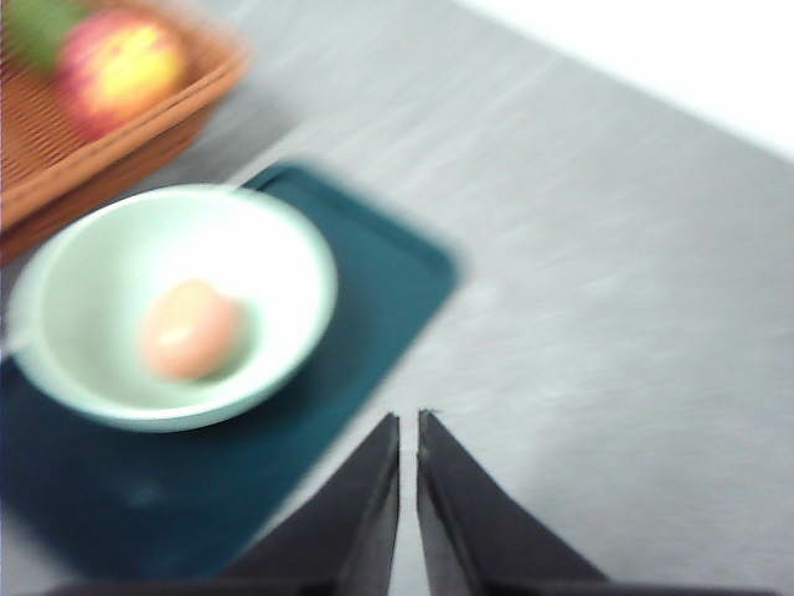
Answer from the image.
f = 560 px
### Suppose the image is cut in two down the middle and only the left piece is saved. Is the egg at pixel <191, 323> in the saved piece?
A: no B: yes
B

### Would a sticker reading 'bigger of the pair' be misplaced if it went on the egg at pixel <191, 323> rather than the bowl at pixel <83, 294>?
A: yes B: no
A

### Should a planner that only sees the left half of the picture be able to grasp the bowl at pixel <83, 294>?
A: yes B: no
A

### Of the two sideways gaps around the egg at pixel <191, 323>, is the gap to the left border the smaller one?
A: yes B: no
A

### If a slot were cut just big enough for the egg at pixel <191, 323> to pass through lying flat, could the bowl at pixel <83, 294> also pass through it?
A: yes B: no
B

